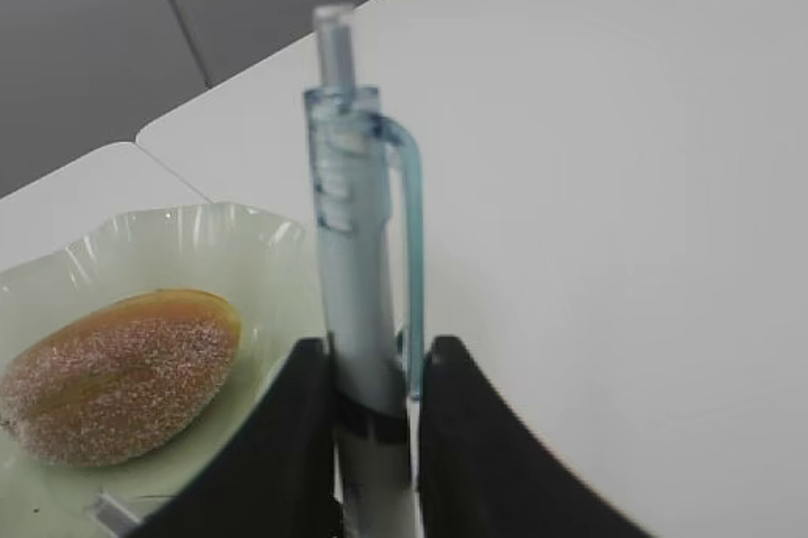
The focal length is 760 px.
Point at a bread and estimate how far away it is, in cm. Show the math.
Pixel: (117, 375)
Endpoints: (93, 314), (153, 450)
Size in the image = √((153 − 93)² + (450 − 314)²) = 149 px
Actual size ≈ 6.5 cm
Distance = focal length × actual size / size in the image = 760 × 6.5 / 149 = 33.2 cm
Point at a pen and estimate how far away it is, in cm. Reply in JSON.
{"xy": [354, 247], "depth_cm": 10.4}
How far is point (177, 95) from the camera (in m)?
1.135
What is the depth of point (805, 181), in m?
0.377
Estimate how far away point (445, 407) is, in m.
0.094
